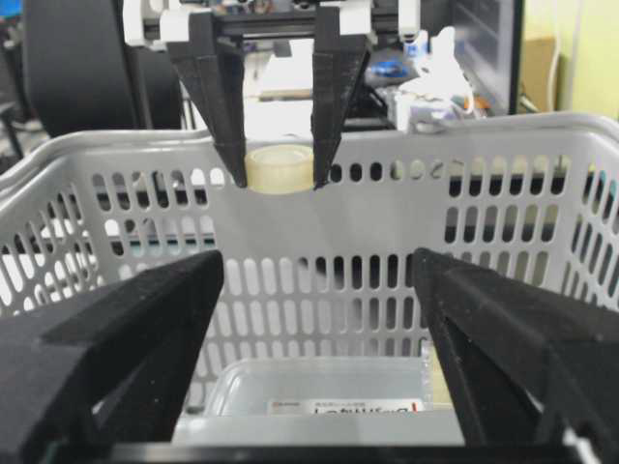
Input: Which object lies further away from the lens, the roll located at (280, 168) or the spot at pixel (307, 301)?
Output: The spot at pixel (307, 301) is deeper.
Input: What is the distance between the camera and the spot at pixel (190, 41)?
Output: 26.7 cm or so.
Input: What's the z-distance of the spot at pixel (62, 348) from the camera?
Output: About 8.6 cm.
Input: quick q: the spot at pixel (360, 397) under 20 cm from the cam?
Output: Nope.
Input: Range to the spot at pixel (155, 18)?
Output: It's 27.3 cm away.
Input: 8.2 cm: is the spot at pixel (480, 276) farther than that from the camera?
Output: Yep.
